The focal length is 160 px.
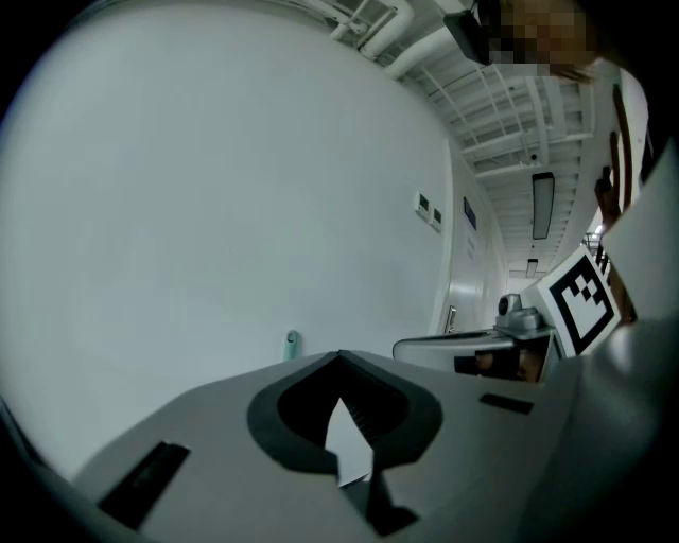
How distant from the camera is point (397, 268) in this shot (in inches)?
19.55

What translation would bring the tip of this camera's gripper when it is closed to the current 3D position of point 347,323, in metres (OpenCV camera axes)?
(0.015, 0.083, 0.291)

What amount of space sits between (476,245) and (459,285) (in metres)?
0.495

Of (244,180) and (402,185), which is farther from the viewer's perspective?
(402,185)

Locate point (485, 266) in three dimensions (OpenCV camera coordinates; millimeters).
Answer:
(1384, -43, 1200)

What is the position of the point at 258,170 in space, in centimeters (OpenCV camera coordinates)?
(-16.5, -20.9, 27.8)

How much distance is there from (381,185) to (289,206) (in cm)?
30.3

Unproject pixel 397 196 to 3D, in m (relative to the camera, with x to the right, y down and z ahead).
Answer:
(0.197, -0.252, 0.493)

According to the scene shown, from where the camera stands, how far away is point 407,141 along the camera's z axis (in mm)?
537

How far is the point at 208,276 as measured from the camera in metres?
0.241

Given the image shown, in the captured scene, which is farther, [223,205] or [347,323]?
[347,323]

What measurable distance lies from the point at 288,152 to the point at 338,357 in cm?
40.5

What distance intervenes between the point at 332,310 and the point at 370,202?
0.316 meters

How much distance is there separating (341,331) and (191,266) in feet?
1.157

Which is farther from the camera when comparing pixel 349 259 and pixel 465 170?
pixel 465 170

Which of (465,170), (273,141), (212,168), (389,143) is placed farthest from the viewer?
(465,170)

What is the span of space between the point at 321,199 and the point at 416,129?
0.702 metres

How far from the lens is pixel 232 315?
264 mm

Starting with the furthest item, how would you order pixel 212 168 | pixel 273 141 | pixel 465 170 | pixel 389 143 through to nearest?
1. pixel 465 170
2. pixel 389 143
3. pixel 273 141
4. pixel 212 168

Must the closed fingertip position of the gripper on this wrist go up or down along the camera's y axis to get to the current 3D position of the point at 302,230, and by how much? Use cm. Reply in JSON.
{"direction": "up", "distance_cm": 14.1}

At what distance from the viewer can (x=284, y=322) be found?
318 mm

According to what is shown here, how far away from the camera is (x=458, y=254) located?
768mm

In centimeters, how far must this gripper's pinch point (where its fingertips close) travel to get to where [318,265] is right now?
26.1

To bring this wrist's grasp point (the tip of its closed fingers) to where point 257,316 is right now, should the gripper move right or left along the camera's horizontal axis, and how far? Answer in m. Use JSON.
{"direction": "left", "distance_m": 0.168}

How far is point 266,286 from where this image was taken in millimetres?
299

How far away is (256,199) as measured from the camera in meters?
0.281

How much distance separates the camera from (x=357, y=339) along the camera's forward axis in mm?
419
